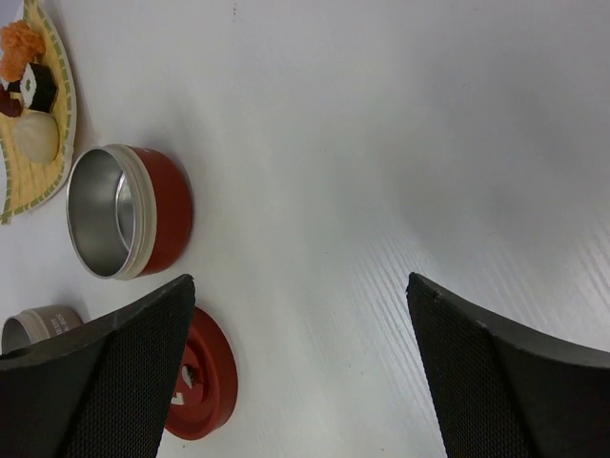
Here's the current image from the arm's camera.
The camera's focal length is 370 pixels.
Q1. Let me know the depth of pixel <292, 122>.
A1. 259 millimeters, roughly.

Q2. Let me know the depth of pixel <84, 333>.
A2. 88 millimeters, roughly.

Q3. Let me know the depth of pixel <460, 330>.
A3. 98 millimeters, roughly.

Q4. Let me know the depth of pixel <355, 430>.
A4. 248 millimeters, roughly.

